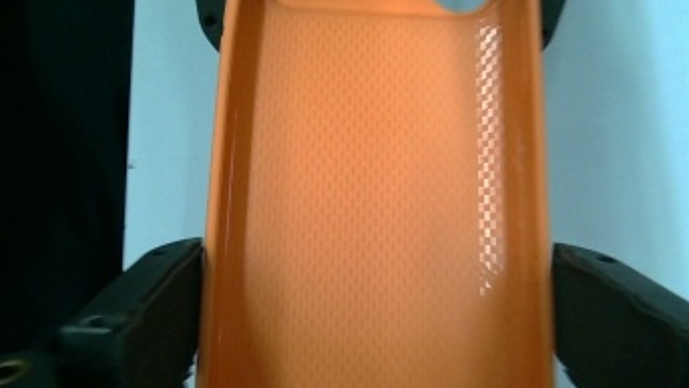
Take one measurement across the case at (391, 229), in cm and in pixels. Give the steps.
True size ≈ 7.0 cm
Edge pixels: (207, 229), (547, 229)
Size in pixels = 547 − 207 = 340 px
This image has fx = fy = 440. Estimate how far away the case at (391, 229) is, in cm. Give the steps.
Distance from the camera = focal length × true size / size in pixels = 440 × 7.0 / 340 = 9.1 cm
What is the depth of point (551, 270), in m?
0.088
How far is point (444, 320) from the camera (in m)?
0.095
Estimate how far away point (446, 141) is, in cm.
10.3
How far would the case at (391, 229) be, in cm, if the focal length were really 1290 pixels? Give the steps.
Distance from the camera = focal length × true size / size in pixels = 1290 × 7.0 / 340 = 26.6 cm
